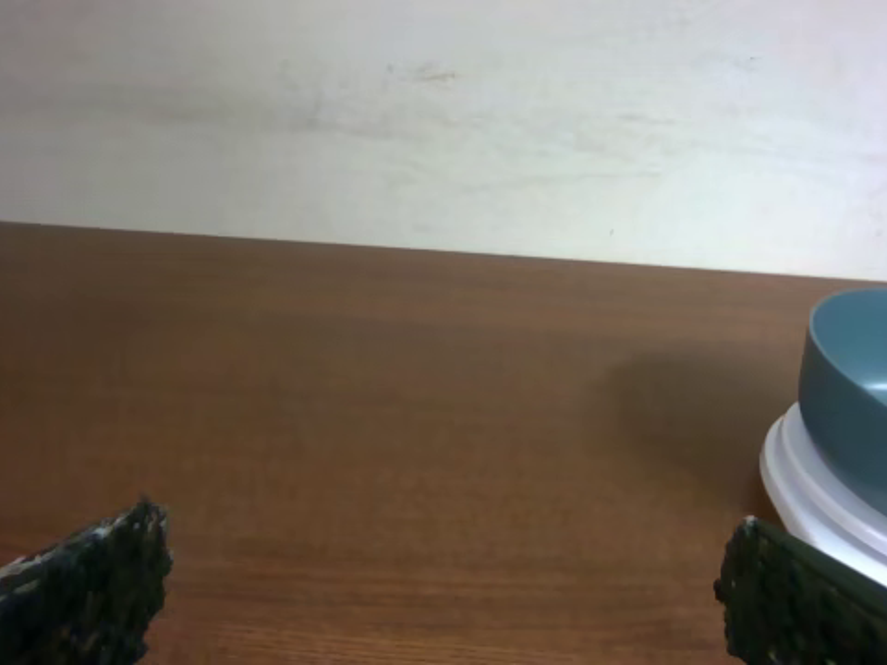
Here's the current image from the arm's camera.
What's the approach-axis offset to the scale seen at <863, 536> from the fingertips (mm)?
140 mm
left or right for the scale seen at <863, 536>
Right
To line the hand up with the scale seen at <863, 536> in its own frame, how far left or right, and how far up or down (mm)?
Right 194 mm, then down 138 mm
